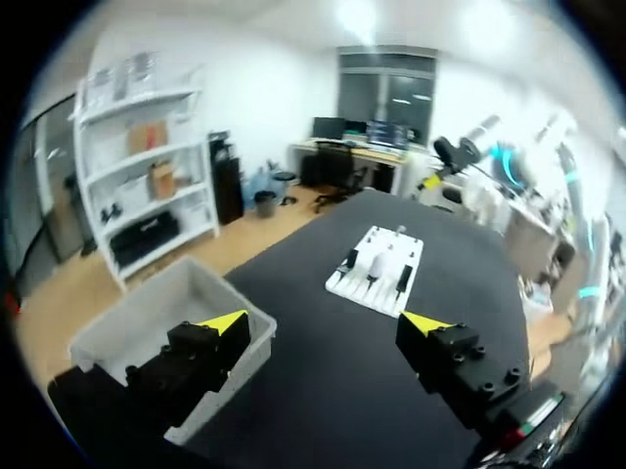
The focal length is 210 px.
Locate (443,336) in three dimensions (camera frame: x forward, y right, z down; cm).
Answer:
(6.7, 5.0, 4.0)

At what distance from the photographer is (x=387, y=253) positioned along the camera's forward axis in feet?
1.61

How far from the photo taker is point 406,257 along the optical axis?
1.571 feet

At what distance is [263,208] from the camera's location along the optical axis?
7.393 feet

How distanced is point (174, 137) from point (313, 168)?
2.27m

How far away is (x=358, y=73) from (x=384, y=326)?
371.2 cm

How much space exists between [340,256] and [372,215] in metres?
0.28

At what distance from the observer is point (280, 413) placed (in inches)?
7.32

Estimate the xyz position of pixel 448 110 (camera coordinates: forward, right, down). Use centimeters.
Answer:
(204.3, 174.8, -177.7)

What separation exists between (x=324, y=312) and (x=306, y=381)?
13.3 centimetres

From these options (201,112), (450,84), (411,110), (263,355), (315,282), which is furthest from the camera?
(411,110)

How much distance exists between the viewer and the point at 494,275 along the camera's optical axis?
0.43 meters

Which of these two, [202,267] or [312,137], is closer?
[202,267]

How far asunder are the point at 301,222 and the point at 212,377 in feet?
7.36

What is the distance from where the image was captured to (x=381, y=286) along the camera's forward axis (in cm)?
39.1

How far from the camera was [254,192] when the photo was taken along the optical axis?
8.051 ft

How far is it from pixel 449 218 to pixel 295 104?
2.80m

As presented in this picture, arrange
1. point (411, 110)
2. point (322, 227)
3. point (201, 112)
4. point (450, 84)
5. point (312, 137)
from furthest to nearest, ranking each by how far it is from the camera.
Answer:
point (312, 137) → point (411, 110) → point (450, 84) → point (201, 112) → point (322, 227)

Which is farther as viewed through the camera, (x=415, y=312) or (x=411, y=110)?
(x=411, y=110)

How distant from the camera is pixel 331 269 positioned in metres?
0.45

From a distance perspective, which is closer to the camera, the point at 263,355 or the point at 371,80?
the point at 263,355

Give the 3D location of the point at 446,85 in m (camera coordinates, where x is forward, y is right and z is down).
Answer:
(1.869, 1.734, -2.144)

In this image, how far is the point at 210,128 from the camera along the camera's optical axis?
70.32 inches
